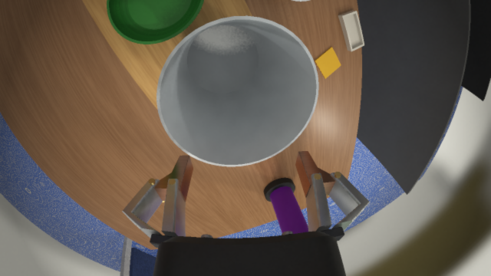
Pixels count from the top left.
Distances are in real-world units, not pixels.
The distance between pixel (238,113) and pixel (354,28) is 27.9 centimetres.
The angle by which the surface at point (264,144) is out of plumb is 1°.
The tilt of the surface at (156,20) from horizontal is 0°.
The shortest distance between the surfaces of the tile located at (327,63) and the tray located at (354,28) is 3.1 centimetres.
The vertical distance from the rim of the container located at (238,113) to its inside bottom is 16.0 centimetres.
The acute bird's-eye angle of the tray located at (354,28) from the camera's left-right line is 62°.
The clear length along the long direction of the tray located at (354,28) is 6.5 centimetres.
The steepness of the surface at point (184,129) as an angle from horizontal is 89°.
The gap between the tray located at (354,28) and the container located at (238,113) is 16.7 centimetres.
